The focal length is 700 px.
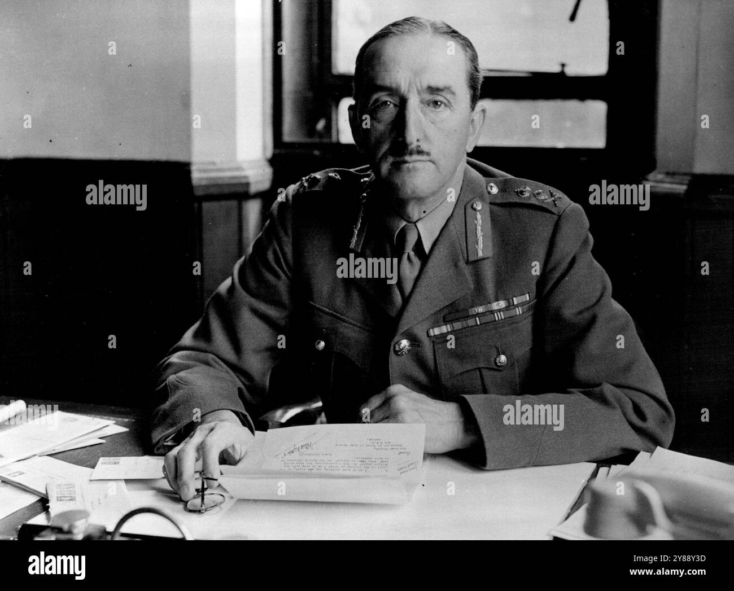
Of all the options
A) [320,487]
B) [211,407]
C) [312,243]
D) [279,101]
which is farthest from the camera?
[279,101]

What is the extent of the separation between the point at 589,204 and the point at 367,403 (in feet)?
2.36

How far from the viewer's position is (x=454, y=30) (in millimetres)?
1243

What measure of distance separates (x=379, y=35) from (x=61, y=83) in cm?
70

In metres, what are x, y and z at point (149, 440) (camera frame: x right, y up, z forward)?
(-0.36, -0.24, 1.18)

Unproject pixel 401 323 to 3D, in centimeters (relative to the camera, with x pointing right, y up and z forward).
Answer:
(6, -5, 125)

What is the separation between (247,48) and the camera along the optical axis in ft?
5.41

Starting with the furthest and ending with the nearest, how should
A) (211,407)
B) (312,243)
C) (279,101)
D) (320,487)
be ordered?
(279,101) > (312,243) > (211,407) > (320,487)

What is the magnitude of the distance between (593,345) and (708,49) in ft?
1.94

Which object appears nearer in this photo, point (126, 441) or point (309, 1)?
point (126, 441)

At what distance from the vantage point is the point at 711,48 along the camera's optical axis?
4.17ft

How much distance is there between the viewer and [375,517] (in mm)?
906

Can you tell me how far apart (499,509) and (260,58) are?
1.21m

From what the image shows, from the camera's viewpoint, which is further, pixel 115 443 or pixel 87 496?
pixel 115 443

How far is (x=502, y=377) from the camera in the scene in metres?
1.27

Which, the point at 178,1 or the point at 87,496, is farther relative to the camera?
the point at 178,1

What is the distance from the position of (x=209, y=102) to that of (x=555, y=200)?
35.1 inches

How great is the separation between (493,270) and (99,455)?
0.74 metres

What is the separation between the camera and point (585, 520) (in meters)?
0.90

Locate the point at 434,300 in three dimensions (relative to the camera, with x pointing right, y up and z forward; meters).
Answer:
(0.12, -0.01, 1.25)

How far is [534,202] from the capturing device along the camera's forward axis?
130cm

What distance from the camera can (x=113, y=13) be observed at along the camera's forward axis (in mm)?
1535
